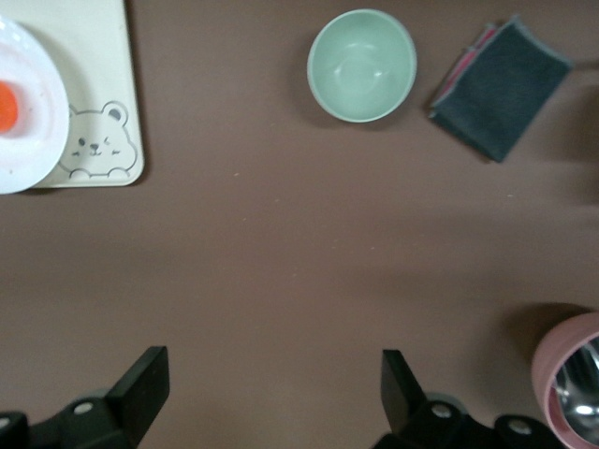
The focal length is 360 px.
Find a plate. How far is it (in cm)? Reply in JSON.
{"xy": [34, 131], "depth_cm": 49.3}
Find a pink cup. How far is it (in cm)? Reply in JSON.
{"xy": [570, 374], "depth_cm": 48.3}
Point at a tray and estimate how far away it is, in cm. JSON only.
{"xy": [103, 76], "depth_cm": 47.4}
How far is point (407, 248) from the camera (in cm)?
50.7
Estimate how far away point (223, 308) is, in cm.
54.2
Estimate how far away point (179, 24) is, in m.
0.456
